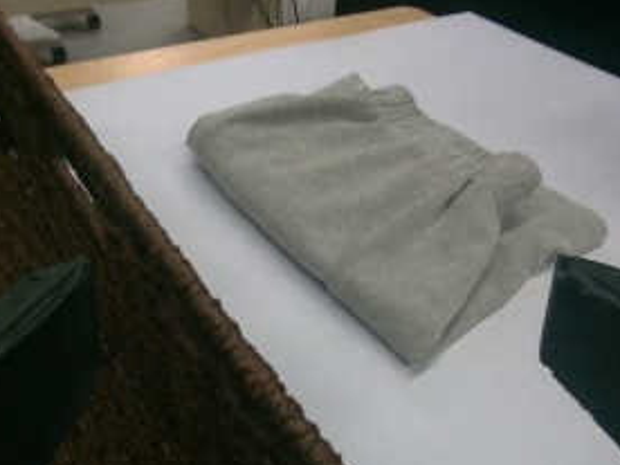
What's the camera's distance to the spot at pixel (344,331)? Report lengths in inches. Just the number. 10.5
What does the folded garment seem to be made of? It seems to be made of soft knit fabric.
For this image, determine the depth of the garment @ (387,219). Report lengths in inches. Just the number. 11.4
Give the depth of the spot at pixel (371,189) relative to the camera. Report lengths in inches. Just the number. 12.5
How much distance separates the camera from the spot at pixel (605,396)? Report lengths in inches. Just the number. 3.2
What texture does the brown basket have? Coarse woven texture
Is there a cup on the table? No, there is no cup visible on the table.
